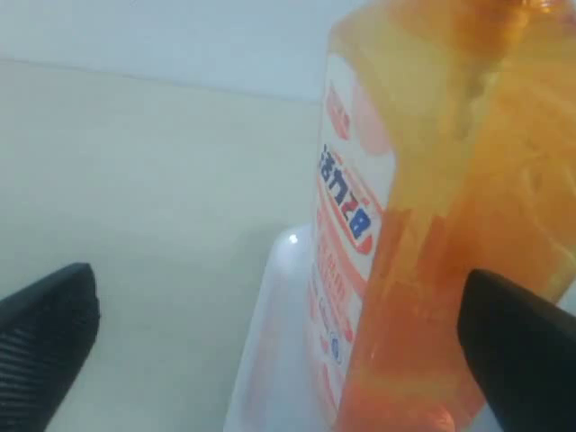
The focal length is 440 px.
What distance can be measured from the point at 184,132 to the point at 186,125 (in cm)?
1.3

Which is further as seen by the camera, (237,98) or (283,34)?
(237,98)

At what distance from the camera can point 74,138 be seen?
43.4cm

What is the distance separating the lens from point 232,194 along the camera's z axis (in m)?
0.38

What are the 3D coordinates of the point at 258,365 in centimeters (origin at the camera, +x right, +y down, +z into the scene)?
(-1.6, 10.0, 26.1)

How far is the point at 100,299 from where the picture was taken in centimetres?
29.5

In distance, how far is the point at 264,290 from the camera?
0.30m

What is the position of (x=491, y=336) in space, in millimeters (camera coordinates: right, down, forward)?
(48, 33, 104)

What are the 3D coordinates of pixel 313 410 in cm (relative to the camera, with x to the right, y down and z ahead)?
(1.5, 11.7, 24.3)

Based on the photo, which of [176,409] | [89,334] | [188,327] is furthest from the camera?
[188,327]

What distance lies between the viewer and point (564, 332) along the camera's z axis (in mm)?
84

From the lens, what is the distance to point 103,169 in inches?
15.66

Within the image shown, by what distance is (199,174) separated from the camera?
1.304ft

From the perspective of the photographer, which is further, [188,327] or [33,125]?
[33,125]

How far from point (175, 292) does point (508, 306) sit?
0.24 meters

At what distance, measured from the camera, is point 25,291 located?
9.6 centimetres

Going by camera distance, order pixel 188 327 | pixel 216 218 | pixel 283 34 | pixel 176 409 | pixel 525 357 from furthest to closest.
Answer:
1. pixel 283 34
2. pixel 216 218
3. pixel 188 327
4. pixel 176 409
5. pixel 525 357

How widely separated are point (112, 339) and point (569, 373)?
255mm

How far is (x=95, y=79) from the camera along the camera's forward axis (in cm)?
52.5

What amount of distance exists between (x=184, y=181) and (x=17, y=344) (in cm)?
30.8

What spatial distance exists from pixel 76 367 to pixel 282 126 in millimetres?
373

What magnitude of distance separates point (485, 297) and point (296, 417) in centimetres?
16.9

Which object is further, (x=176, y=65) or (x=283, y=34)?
(x=176, y=65)
